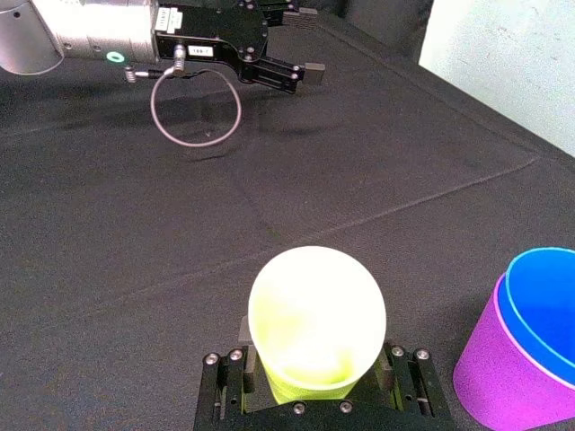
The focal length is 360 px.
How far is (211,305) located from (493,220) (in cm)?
25.0

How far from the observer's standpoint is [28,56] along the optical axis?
0.299 metres

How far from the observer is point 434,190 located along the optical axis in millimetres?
337

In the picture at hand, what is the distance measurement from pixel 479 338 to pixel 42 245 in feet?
1.012

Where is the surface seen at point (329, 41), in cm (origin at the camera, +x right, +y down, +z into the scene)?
(6.7, -31.4, 61.5)

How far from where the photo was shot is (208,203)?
1.038ft

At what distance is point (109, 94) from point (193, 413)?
1.362 feet

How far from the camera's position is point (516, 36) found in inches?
26.30

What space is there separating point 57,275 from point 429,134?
1.285 feet

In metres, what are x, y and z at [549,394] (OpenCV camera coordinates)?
(0.104, 0.070, 0.141)

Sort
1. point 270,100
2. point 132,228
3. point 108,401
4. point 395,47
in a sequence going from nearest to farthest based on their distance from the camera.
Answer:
1. point 108,401
2. point 132,228
3. point 270,100
4. point 395,47

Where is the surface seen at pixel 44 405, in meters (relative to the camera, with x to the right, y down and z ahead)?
(-0.138, 0.103, 0.196)

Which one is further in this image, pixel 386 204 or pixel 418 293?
pixel 386 204

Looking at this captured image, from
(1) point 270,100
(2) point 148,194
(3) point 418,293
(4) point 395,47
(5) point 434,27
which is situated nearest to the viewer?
(3) point 418,293

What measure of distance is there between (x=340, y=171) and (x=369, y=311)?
21.3cm

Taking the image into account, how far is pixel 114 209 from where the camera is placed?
12.10 inches

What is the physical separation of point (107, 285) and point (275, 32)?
1.831 ft

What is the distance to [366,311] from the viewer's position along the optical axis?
0.542ft

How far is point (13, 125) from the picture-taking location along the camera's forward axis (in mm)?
396

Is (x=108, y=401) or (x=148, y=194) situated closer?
(x=108, y=401)

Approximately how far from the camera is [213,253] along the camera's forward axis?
0.904 ft

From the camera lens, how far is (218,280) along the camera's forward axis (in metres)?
0.258

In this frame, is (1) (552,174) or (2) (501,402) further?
(1) (552,174)
